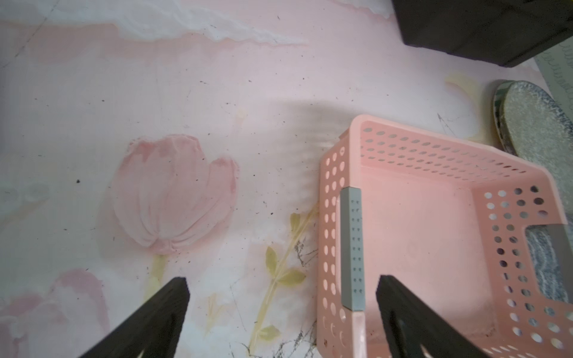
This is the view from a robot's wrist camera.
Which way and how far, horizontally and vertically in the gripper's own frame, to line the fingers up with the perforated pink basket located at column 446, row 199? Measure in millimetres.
Right 239 mm and down 75 mm
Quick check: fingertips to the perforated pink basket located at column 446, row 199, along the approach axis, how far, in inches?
7.2 in
